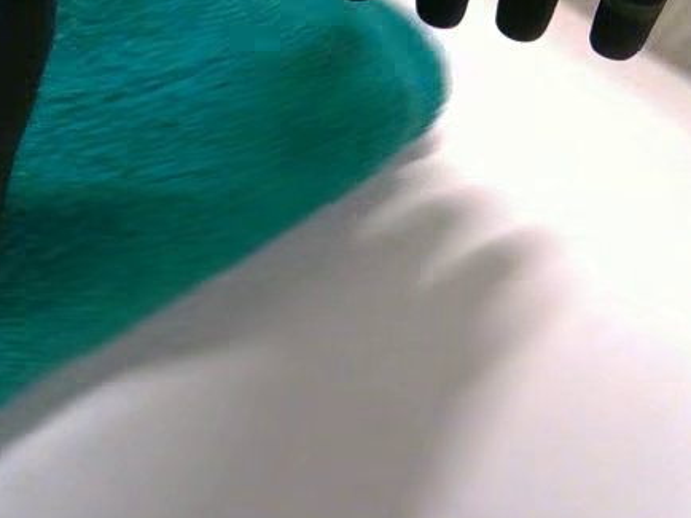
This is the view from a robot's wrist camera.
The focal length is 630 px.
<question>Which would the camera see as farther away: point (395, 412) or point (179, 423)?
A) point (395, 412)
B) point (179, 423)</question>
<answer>A</answer>
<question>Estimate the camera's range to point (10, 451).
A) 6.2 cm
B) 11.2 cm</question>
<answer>B</answer>
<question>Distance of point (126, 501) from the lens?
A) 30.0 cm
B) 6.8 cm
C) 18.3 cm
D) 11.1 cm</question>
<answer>D</answer>
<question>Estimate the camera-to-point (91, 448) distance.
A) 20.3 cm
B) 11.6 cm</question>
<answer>B</answer>
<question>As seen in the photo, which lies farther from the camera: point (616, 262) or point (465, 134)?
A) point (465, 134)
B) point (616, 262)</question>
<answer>A</answer>
